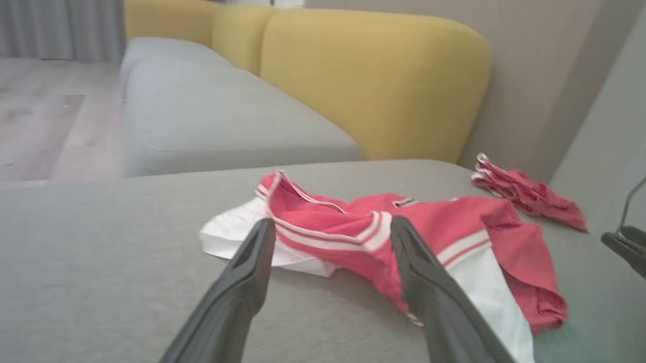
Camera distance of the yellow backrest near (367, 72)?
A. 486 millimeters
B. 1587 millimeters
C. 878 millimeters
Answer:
C
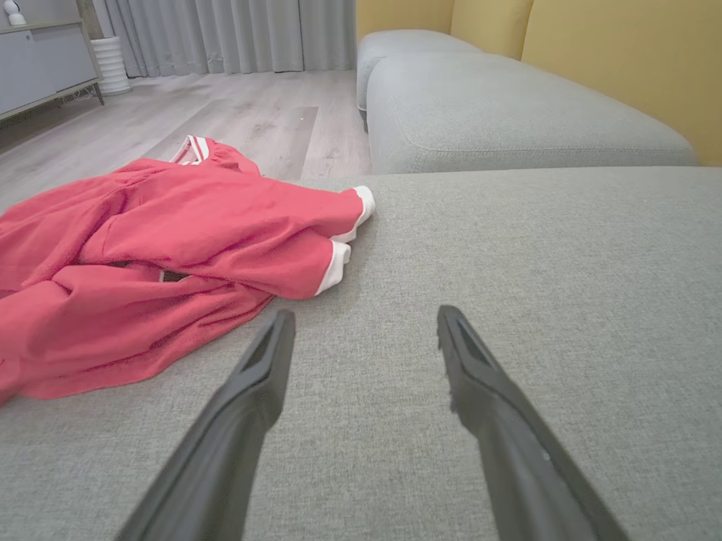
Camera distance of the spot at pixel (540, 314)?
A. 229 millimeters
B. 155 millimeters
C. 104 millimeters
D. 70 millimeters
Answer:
A
